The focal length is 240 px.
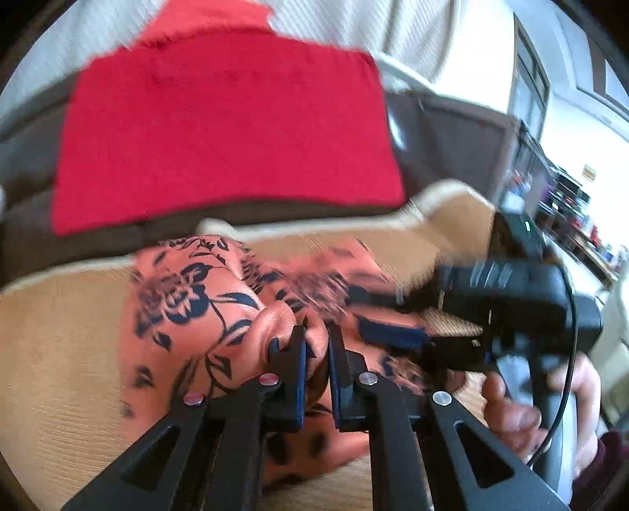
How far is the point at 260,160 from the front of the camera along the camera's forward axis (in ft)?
1.448

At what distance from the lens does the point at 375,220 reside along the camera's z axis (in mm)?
549

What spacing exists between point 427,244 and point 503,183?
20.53 inches

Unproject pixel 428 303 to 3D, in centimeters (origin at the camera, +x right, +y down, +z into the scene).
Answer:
(7.0, 2.2, 13.4)

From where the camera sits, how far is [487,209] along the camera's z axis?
1.675 feet

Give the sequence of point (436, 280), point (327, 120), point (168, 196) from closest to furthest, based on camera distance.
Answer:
1. point (436, 280)
2. point (168, 196)
3. point (327, 120)

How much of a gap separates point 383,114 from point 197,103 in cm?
49.3

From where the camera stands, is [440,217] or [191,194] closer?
[191,194]

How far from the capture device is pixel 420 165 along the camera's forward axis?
679 mm

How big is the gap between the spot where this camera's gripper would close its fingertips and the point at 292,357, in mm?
43

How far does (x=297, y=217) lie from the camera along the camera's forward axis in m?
0.495

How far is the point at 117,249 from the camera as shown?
0.354 metres

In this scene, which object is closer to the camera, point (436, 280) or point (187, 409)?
point (187, 409)

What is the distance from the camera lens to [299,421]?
0.061 meters

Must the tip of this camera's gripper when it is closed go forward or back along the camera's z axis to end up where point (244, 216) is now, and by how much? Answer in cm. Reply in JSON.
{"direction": "forward", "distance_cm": 32.0}

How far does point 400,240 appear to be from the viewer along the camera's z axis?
490mm

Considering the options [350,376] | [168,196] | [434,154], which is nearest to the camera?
[350,376]

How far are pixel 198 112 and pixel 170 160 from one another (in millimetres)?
118

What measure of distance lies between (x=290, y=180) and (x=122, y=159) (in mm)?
358

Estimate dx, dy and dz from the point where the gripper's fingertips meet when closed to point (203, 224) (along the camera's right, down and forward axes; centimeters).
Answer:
(-20.4, -11.7, 28.3)

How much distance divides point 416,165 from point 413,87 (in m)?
0.469

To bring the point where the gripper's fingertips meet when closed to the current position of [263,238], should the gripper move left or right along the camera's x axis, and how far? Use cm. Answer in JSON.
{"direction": "left", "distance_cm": 8.6}

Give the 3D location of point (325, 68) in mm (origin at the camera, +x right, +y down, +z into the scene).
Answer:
(33, -526, 472)

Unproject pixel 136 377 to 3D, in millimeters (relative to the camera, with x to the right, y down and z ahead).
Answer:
(-110, 68, 109)

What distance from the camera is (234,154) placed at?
41.9 centimetres

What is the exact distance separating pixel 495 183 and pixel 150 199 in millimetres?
1018
